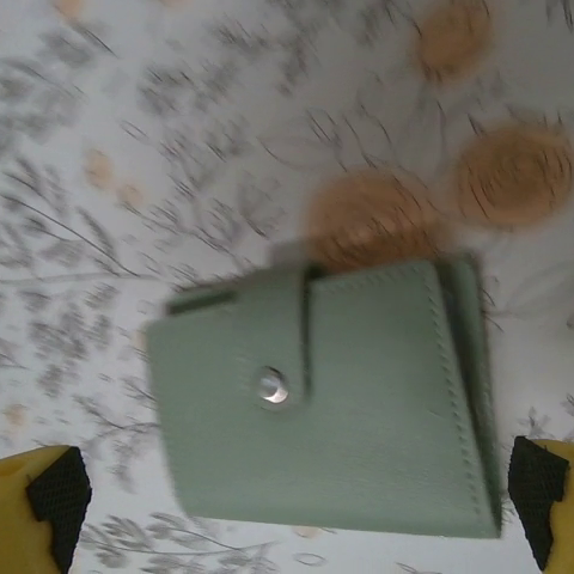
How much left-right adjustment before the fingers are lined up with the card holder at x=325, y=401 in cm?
0.8 centimeters right
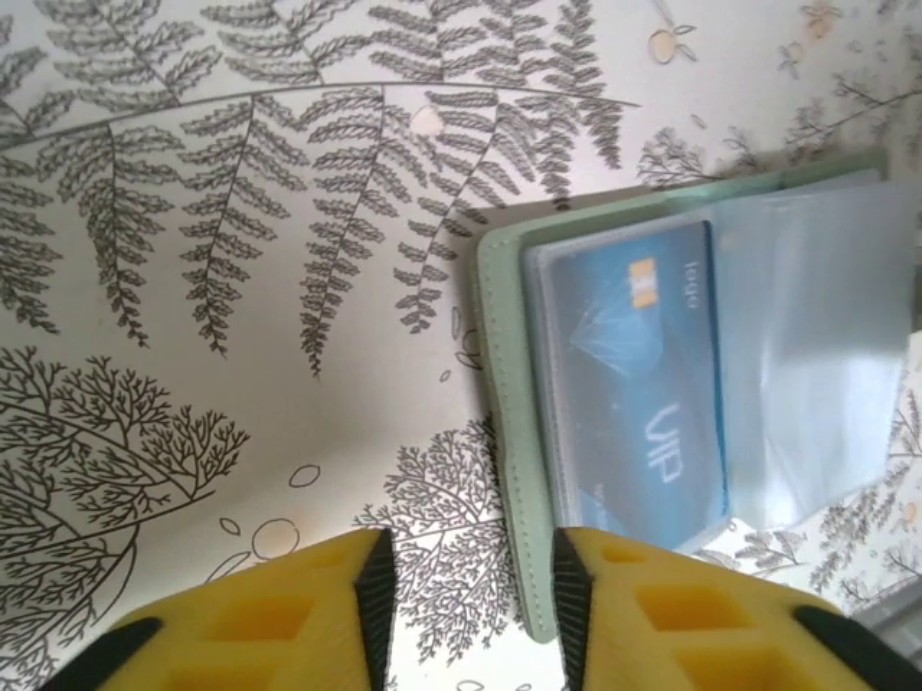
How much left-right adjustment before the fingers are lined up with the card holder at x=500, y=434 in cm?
0.6 centimeters right
